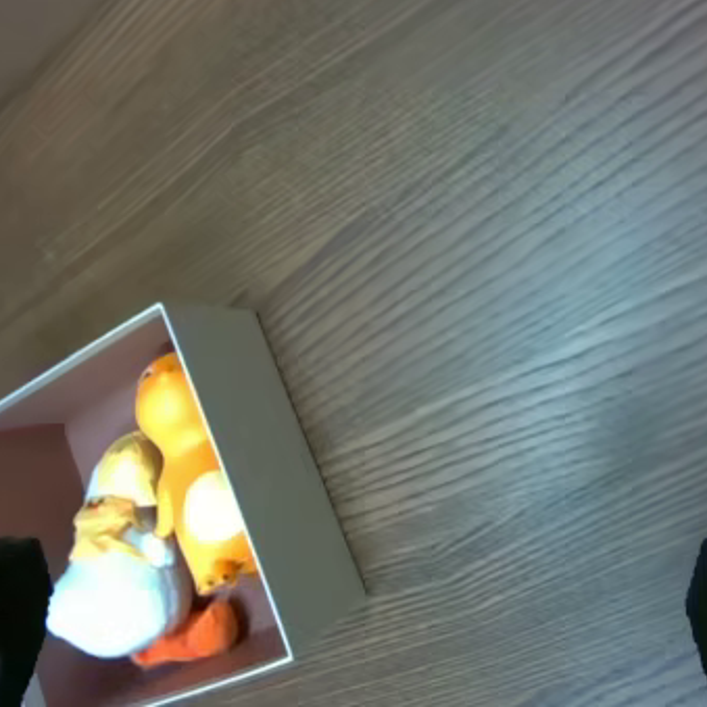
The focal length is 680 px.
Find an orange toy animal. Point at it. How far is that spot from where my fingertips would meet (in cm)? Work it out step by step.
Where the fingertips would meet: pixel (357, 577), depth ≈ 9.5 cm
Orange toy animal: pixel (194, 499), depth ≈ 37.0 cm
Ahead = object depth - fingertip depth = 37.0 - 9.5 = 27.5 cm
Right of the fingertips ≈ -9.0 cm
Down from the fingertips ≈ 5.9 cm
Distance = √(ahead² + right² + down²) = √(27.5² + (-9.0)² + 5.9²) = 29.5 cm
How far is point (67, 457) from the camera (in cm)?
49.5
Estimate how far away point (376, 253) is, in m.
0.409
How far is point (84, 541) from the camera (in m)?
0.410
